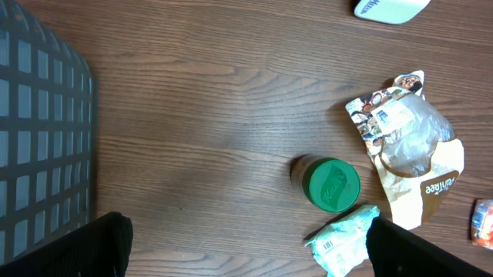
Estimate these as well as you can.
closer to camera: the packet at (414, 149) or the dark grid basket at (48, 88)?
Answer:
dark grid basket
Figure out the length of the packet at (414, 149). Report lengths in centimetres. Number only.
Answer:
18
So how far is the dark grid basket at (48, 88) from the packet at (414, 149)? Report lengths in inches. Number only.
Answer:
18
